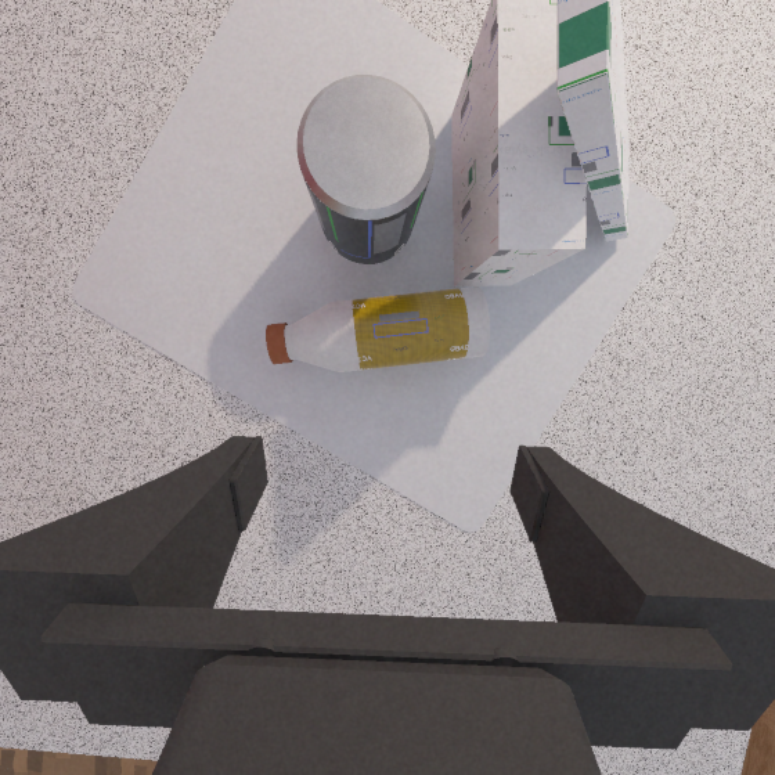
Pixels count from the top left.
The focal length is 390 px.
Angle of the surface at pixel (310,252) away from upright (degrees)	90°
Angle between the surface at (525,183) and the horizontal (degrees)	0°
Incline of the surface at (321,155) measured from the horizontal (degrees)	0°
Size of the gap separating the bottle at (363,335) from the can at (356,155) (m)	0.030 metres
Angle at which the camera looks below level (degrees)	85°
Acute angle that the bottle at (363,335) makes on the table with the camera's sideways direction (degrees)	6°
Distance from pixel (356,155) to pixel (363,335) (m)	0.107 metres
